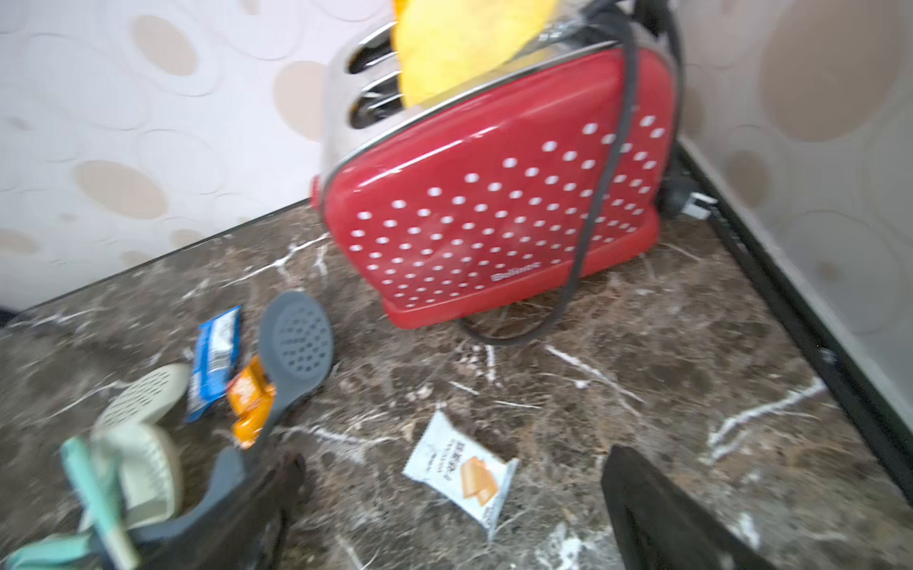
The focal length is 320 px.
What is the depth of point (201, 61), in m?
0.374
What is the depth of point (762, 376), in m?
0.242
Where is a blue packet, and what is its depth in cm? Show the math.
Position in the image: (220, 331)
Opposite edges: (194, 361), (234, 368)
Apparent size = √((234 − 194)² + (368 − 361)²) = 41 px
True size ≈ 5.1 cm
Depth = focal length × true size / apparent size = 320 × 5.1 / 41 = 39.8 cm
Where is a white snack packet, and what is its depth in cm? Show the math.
Position in the image: (451, 464)
Opposite edges: (416, 445), (504, 500)
Apparent size = √((504 − 416)² + (500 − 445)²) = 104 px
True size ≈ 8.4 cm
Depth = focal length × true size / apparent size = 320 × 8.4 / 104 = 25.8 cm
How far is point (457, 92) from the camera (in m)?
0.179
